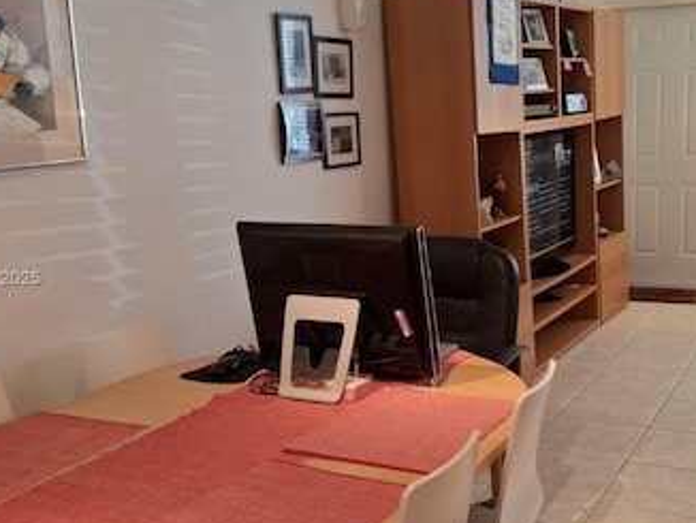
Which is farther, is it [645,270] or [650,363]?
[645,270]

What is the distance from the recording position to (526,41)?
4.66 meters

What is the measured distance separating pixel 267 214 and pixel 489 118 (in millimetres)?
1248

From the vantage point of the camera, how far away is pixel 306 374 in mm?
2287

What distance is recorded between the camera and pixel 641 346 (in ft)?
16.4

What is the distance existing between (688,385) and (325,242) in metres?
2.78

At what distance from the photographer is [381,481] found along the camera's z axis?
5.70 feet

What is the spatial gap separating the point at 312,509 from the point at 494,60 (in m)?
2.96

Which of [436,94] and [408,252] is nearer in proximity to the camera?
[408,252]

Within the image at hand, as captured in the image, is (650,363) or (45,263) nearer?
(45,263)

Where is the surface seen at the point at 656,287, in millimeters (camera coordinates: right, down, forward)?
(2276, 188, 6484)

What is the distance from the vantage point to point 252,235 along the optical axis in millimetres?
2353

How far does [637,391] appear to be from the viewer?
4.27 meters

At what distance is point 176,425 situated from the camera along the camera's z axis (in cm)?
212

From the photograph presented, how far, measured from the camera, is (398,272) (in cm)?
216

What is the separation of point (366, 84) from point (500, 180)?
0.93 m

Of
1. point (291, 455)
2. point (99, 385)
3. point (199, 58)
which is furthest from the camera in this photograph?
point (199, 58)

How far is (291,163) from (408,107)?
0.82 meters

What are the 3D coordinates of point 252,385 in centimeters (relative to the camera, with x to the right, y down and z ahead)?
(-24, 32, 237)

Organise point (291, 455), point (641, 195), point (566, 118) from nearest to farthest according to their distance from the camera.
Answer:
point (291, 455) < point (566, 118) < point (641, 195)

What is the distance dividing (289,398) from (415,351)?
0.33 meters

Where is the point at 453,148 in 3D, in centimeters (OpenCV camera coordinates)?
(48, -51, 409)

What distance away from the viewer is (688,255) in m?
6.36
